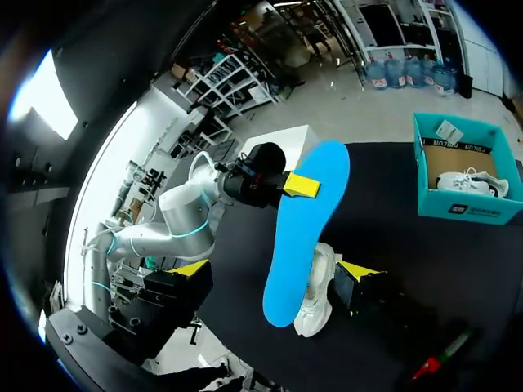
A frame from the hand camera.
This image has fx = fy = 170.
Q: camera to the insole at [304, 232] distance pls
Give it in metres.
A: 0.198
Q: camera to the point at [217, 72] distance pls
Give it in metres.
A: 2.670
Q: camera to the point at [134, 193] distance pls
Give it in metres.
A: 3.133
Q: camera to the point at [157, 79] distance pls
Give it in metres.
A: 3.030
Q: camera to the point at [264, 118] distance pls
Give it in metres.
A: 3.042
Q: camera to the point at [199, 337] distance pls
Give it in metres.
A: 1.483
